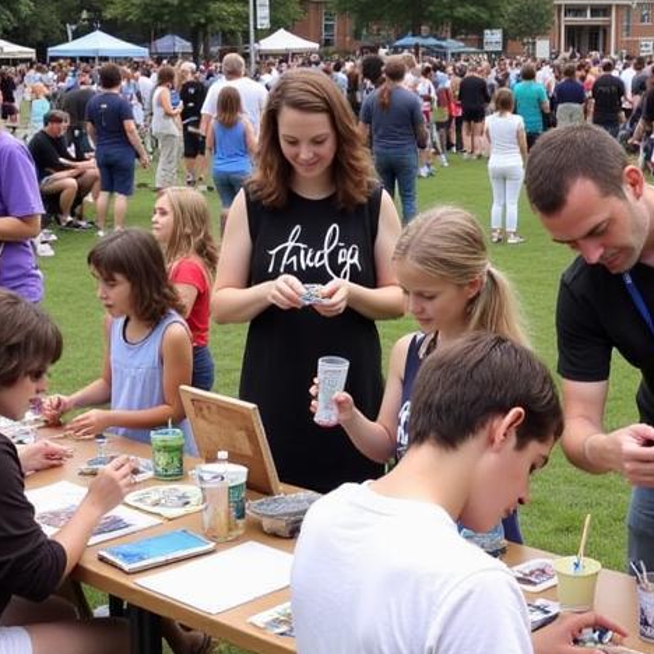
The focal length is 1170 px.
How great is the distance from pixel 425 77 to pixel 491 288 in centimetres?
1901

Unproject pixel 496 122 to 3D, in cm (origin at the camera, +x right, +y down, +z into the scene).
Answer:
(164, -197, 1127)

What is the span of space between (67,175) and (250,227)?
9.80 metres

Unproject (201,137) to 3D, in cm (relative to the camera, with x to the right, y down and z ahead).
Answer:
(-169, -257, 1602)

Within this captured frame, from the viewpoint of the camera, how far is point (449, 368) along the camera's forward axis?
179cm

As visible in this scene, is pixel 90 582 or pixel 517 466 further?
pixel 90 582

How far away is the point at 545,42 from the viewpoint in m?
62.3

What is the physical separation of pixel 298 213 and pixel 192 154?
13.2 m

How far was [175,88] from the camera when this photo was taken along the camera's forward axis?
649 inches

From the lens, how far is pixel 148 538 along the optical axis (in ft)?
10.3

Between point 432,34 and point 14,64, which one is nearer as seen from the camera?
point 14,64

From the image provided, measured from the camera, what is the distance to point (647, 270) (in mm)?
2747

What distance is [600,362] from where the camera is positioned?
292 centimetres

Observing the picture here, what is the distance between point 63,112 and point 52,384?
702cm

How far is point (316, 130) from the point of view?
337 cm

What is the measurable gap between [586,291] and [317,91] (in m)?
1.02

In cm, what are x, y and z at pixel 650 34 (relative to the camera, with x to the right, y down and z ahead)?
(1961, -1773, 7050)

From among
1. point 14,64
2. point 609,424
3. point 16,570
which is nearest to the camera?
point 16,570

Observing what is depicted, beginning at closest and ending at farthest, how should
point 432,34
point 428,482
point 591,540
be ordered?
point 428,482 → point 591,540 → point 432,34

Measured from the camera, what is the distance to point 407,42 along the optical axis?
4065 centimetres

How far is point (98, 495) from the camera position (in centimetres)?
298

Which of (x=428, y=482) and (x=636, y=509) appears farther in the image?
(x=636, y=509)

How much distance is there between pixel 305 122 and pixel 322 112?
0.18 feet
